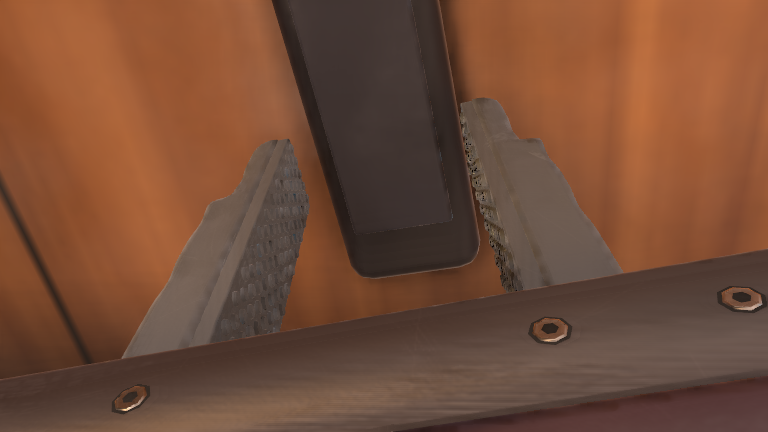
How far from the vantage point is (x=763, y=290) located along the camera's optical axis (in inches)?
2.61

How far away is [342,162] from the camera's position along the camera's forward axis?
19.8 centimetres

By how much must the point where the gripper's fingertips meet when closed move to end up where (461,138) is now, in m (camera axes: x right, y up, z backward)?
(0.027, 0.008, -0.017)

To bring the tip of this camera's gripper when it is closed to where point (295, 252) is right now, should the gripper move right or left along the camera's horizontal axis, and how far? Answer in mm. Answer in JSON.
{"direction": "left", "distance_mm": 23}

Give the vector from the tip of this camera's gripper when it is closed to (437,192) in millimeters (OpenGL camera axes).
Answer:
(18, -10, -16)

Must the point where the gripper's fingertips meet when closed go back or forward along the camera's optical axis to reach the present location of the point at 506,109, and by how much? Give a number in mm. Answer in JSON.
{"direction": "forward", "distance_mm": 26}

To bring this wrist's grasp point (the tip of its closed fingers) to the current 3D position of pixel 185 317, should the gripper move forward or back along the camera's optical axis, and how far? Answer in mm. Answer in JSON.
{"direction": "back", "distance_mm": 79}

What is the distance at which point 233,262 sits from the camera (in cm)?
12.1

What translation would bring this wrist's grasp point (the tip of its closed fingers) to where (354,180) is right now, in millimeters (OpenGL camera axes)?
(-9, -6, -16)

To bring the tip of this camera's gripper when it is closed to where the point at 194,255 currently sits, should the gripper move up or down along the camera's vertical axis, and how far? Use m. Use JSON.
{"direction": "down", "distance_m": 0.026}

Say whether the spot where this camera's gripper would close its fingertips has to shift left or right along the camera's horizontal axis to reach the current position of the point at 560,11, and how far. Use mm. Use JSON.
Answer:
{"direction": "right", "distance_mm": 57}

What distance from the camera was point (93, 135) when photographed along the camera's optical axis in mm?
222

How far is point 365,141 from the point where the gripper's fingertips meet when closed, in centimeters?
1.2

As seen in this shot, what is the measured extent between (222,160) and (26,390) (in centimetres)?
15.3

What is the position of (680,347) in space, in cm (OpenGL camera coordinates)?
(3.0, -1.3, -6.2)

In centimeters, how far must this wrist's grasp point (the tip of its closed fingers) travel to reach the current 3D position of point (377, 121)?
1.3

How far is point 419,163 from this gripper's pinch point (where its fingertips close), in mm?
17

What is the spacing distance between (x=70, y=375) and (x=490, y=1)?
16.3 cm

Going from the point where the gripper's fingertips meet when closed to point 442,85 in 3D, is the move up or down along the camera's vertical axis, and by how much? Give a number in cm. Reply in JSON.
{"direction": "up", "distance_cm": 2.2}

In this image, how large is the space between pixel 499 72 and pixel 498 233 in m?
0.10
